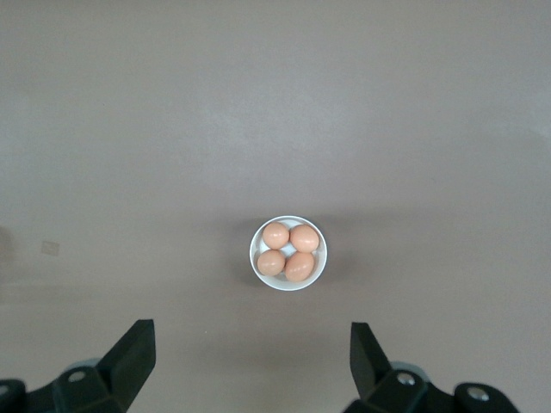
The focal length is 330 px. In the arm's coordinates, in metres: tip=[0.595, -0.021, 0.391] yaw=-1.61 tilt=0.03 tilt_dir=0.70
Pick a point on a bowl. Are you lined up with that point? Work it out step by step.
Bowl: at (288, 253)
Going straight down, the gripper lands at: (273, 225)
Error right in the picture ≈ 0.024 m
Error up in the picture ≈ -0.050 m
Picture right, in the arm's axes = (cos(yaw), sin(yaw)) = (cos(-1.61), sin(-1.61)) = (-0.039, -0.999)
Picture up, in the arm's axes = (-sin(yaw), cos(yaw)) = (0.999, -0.039)
Move = error right × picture right + error up × picture up = 0.024 × (-0.039, -0.999) + (-0.050) × (0.999, -0.039) = (-0.051, -0.022) m
New position = tip + move = (0.595, -0.021) + (-0.051, -0.022) = (0.544, -0.043) m
Length of the move = √((-0.051)² + (-0.022)²) = 0.056 m
Lined up (within 0.02 m)? 0.056 ≥ 0.02, so no
